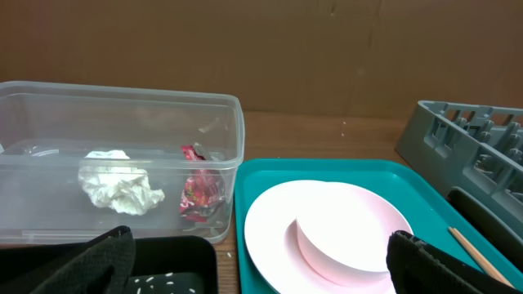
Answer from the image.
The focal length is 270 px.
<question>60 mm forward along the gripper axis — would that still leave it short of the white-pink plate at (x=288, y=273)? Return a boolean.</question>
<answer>True</answer>
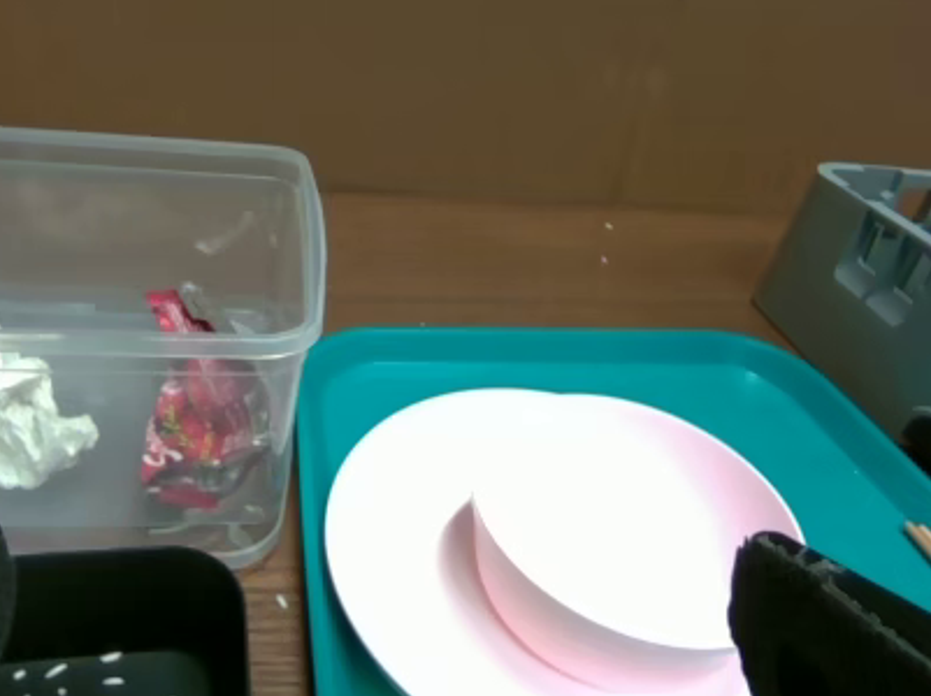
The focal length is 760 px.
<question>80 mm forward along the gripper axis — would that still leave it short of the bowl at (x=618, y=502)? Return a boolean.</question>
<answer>True</answer>
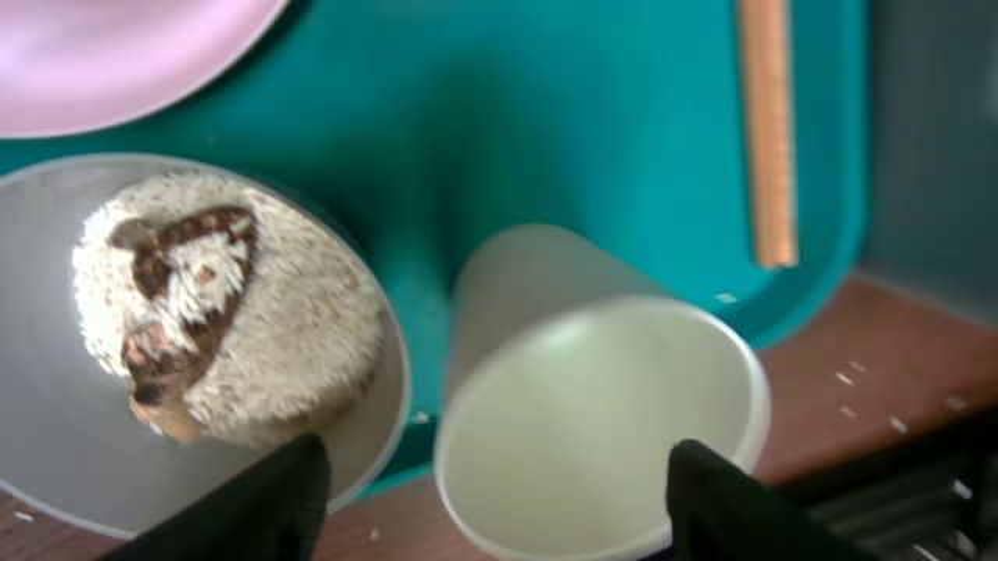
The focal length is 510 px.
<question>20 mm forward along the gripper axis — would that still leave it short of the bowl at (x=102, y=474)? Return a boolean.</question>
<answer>True</answer>
